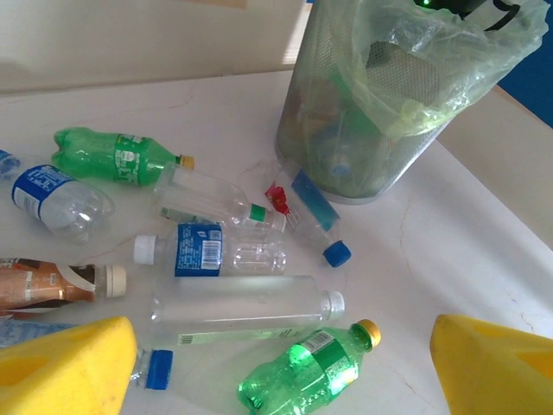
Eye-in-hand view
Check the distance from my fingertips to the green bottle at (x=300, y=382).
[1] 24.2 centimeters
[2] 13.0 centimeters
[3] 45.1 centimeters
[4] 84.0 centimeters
1
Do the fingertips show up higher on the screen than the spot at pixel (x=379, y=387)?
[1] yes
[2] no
1
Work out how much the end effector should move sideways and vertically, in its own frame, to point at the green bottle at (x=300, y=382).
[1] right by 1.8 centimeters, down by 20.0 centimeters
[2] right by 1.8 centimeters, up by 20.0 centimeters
1
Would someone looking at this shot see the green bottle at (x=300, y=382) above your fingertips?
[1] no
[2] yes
1
